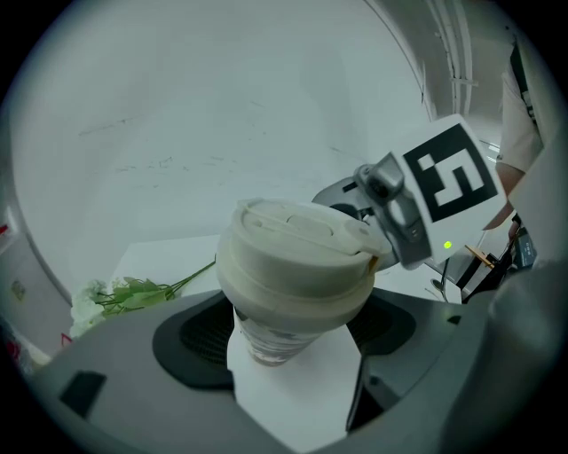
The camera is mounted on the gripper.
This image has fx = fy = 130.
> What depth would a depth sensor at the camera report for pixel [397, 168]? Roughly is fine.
9 centimetres
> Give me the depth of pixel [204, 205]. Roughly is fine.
35 centimetres
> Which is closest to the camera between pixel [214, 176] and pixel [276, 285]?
pixel [276, 285]
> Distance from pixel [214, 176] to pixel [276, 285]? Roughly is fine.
36 centimetres
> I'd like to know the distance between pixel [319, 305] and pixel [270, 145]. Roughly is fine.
41 centimetres
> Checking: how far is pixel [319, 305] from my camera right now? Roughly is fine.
7 centimetres
